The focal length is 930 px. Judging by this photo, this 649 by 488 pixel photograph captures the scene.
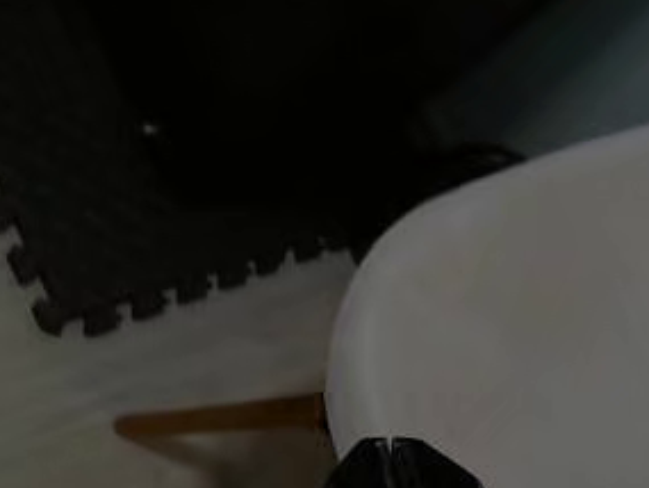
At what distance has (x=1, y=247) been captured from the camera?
831mm

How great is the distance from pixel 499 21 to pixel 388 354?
1.510 ft

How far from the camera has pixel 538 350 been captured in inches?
23.99

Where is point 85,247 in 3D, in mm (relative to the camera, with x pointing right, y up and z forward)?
(-223, -4, 858)

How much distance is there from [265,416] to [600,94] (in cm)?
48.8

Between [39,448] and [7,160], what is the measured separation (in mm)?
264

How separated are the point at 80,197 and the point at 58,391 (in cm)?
18.6

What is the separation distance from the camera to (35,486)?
0.769m

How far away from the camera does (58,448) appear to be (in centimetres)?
79.0

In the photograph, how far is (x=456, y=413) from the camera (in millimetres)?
553

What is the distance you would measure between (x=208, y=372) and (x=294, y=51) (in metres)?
0.319

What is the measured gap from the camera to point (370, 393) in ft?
1.727

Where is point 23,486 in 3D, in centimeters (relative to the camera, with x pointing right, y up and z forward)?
(-25.8, -20.7, 76.5)

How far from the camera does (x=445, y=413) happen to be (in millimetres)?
548

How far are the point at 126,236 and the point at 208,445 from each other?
21.6cm

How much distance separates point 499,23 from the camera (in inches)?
35.44

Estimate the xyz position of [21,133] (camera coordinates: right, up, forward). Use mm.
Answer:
(-281, 101, 863)

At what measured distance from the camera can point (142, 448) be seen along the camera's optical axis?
82.5cm
